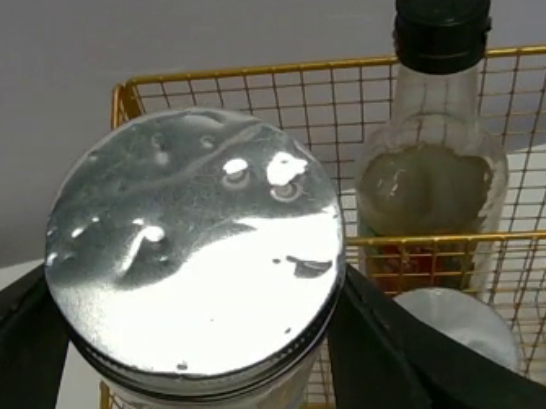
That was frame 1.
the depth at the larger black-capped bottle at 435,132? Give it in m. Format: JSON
{"result_m": 0.255}

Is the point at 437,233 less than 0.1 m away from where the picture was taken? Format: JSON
{"result": false}

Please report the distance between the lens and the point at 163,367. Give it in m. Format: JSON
{"result_m": 0.109}

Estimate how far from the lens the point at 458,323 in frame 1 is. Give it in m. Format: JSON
{"result_m": 0.252}

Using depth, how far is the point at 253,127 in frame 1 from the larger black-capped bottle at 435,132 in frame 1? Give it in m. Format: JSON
{"result_m": 0.142}

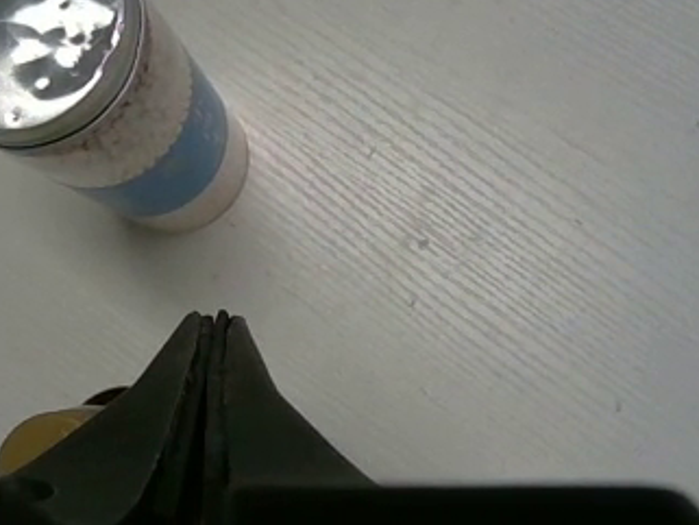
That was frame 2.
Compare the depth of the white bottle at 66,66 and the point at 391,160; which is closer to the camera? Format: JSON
{"result": "white bottle at 66,66"}

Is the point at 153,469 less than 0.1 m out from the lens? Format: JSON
{"result": true}

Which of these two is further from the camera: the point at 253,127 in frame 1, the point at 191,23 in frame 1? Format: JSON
{"result": "point at 191,23 in frame 1"}

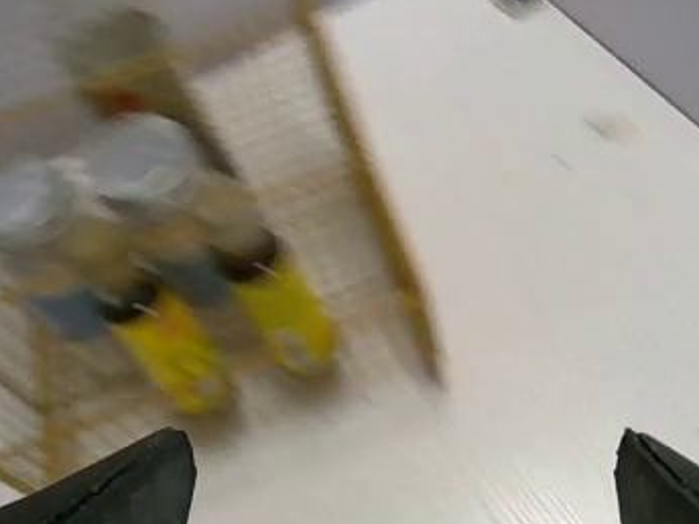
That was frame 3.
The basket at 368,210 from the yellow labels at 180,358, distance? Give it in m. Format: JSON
{"result_m": 0.209}

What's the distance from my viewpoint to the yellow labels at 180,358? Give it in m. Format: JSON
{"result_m": 0.470}

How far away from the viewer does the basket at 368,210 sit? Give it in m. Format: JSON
{"result_m": 0.618}

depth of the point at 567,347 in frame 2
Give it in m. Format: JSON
{"result_m": 0.325}

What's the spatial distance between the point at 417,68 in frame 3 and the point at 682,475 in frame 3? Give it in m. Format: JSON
{"result_m": 0.624}

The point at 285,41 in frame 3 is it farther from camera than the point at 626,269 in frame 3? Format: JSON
{"result": true}

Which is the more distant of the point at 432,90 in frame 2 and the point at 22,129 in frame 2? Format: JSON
{"result": "point at 432,90 in frame 2"}

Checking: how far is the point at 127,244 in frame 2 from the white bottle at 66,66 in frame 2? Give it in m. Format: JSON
{"result_m": 0.155}

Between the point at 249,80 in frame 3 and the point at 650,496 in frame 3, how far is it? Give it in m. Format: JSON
{"result_m": 0.662}

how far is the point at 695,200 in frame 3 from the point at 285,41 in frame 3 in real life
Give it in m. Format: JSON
{"result_m": 0.394}

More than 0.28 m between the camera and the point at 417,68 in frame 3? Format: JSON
{"result": true}

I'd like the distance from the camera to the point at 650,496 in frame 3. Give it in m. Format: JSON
{"result_m": 0.122}

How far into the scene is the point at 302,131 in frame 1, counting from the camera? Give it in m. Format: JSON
{"result_m": 0.543}

